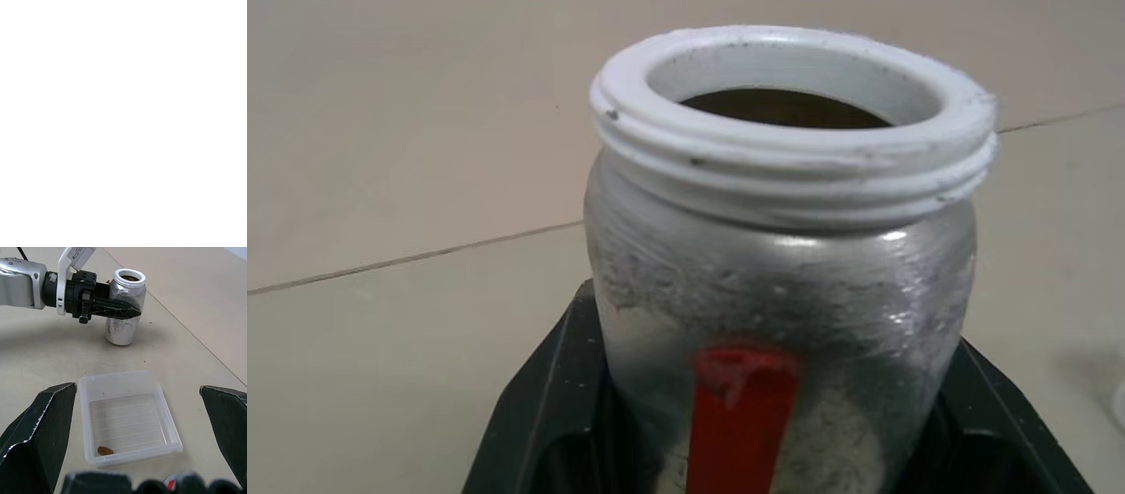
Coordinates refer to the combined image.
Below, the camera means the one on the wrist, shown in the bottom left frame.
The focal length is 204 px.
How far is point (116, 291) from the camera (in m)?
0.281
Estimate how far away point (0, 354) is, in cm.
30.9
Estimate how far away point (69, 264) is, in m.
0.262
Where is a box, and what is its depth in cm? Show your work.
Pixel: (128, 417)
Opposite edges: (82, 423), (169, 410)
Span in the image = sqrt((169 - 82)^2 + (423 - 410)^2) = 88 px
True span: about 11.1 cm
Depth = focal length * true span / span in the image = 204 * 11.1 / 88 = 25.7 cm
